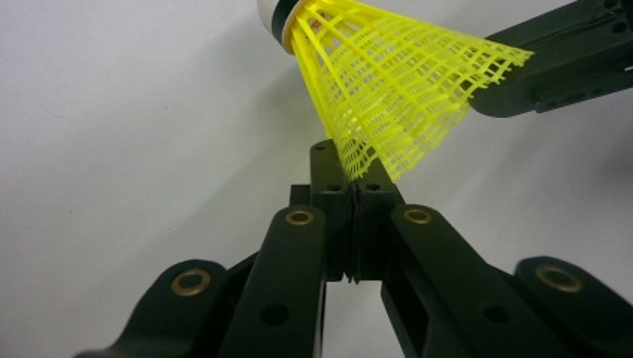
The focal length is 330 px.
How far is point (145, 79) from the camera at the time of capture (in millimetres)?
136

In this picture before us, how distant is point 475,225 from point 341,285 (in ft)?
0.234

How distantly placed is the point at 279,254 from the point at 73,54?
133 mm

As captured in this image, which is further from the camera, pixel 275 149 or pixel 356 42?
pixel 275 149

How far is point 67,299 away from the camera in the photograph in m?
0.115

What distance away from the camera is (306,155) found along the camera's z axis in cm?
14.4

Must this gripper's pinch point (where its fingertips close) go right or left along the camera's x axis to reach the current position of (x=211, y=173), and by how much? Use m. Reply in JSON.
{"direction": "left", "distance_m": 0.048}

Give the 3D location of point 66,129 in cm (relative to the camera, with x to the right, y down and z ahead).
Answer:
(-9.8, -2.0, 12.6)

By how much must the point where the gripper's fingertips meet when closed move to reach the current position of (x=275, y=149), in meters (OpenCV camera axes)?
(-0.023, -0.008, 0.034)

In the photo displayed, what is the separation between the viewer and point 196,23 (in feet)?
0.479

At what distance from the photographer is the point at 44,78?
0.422ft

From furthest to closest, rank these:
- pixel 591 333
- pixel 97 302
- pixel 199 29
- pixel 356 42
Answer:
pixel 199 29, pixel 97 302, pixel 356 42, pixel 591 333

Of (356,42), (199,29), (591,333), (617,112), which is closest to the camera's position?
(591,333)

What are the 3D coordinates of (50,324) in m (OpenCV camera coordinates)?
(-0.094, 0.051, 0.113)

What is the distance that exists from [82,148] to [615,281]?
0.832 ft

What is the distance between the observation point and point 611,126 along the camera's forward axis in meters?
0.183

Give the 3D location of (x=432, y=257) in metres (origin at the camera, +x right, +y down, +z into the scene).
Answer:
(0.023, 0.015, 0.063)

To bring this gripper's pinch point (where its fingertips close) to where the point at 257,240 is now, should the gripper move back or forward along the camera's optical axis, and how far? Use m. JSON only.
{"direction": "forward", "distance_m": 0.025}

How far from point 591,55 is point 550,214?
10.3 centimetres

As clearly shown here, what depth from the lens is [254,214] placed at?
0.134m

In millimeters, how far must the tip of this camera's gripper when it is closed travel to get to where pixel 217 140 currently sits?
57

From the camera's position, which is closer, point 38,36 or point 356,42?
point 356,42

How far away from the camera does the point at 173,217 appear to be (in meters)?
0.128

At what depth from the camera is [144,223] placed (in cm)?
12.5

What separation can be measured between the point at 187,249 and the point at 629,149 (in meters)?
0.238

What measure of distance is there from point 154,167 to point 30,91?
56 millimetres

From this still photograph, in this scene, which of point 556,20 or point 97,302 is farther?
point 97,302
